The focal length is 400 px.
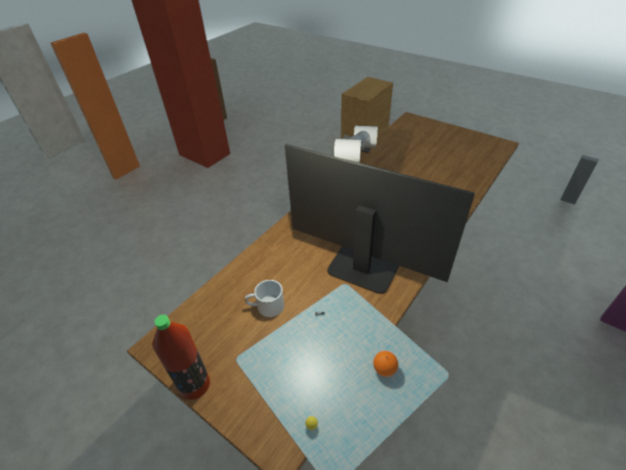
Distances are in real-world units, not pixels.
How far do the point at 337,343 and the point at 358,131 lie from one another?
795 mm

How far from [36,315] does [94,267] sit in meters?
0.415

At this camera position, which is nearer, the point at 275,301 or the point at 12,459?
the point at 275,301

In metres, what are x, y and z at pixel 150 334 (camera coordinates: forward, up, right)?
(1.236, -0.309, -0.507)

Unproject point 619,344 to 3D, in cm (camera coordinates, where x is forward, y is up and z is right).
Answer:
(205.5, -56.4, 158.6)

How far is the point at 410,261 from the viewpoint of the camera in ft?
4.156

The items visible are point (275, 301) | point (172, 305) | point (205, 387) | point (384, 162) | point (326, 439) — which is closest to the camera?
point (326, 439)

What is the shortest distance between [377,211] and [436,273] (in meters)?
0.275

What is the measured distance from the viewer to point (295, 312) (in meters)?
1.275

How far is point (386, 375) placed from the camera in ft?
3.533

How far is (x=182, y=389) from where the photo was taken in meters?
1.039

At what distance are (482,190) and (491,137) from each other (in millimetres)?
464

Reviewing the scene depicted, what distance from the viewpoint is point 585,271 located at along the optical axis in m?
2.410

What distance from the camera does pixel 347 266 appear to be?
139.7 cm

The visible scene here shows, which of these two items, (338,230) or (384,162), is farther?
(384,162)

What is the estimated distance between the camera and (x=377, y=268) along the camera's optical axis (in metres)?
1.385

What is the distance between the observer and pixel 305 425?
1003 mm
